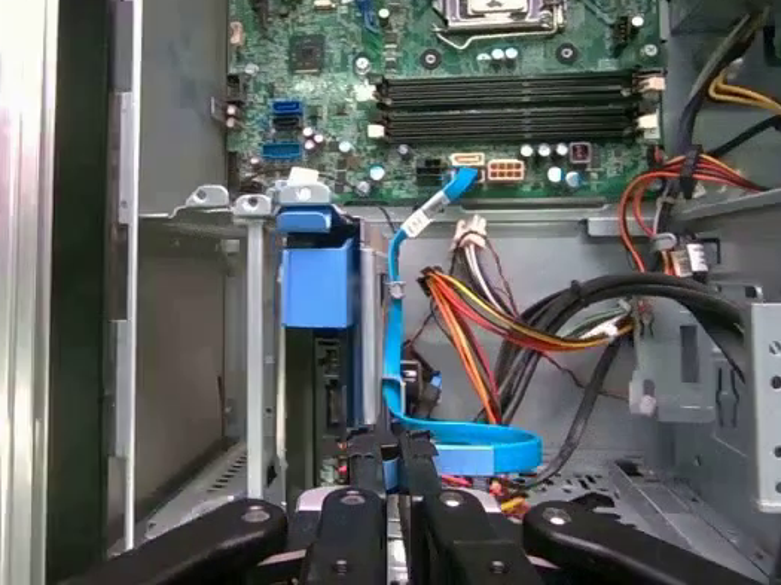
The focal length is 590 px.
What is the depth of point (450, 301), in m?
0.30
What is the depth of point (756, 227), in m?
0.23
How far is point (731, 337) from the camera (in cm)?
21.7
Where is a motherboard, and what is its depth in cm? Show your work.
Pixel: (433, 23)
Edge pixels: (229, 37), (659, 37)
Apparent size = 659 - 229 = 430 px
Physical size: about 25.4 cm
Depth = focal length * physical size / apparent size = 590 * 25.4 / 430 = 34.9 cm
